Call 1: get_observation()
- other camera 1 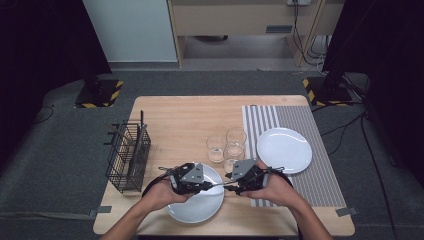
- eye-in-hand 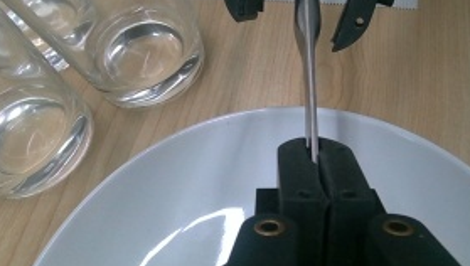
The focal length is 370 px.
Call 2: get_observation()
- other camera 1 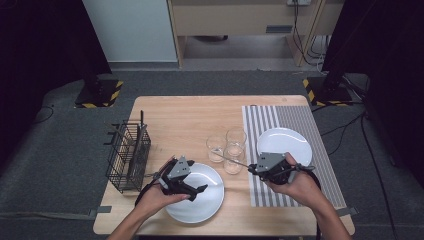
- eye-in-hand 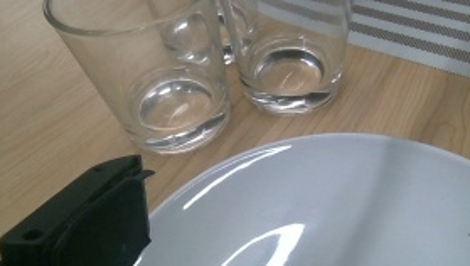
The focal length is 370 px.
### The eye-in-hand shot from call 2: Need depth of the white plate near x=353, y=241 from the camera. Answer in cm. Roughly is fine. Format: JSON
{"value_cm": 15}

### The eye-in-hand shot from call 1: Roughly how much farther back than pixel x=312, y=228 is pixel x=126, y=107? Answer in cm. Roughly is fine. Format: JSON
{"value_cm": 12}

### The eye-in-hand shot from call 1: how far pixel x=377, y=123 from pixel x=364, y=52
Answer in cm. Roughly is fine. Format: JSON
{"value_cm": 6}

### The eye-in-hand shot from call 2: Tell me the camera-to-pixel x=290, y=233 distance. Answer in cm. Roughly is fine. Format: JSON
{"value_cm": 16}

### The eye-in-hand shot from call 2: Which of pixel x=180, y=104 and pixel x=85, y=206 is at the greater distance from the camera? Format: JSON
{"value": "pixel x=180, y=104"}

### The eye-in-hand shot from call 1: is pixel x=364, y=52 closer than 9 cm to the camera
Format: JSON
{"value": false}

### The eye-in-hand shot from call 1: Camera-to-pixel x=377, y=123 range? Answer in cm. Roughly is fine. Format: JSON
{"value_cm": 14}

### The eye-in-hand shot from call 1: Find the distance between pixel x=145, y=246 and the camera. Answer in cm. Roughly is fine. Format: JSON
{"value_cm": 16}

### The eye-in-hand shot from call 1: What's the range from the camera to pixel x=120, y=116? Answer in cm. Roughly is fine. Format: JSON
{"value_cm": 20}

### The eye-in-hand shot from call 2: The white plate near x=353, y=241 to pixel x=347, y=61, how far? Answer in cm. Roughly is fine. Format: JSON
{"value_cm": 13}

